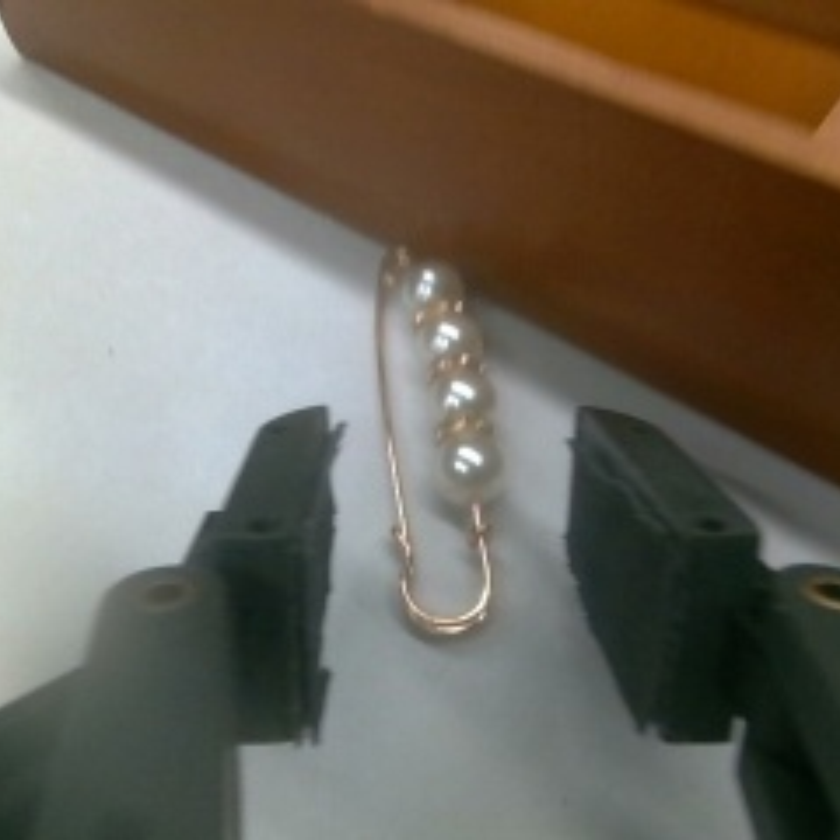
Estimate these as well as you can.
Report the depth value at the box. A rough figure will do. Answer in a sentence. I'd say 9 cm.
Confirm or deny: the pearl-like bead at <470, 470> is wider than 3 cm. No.
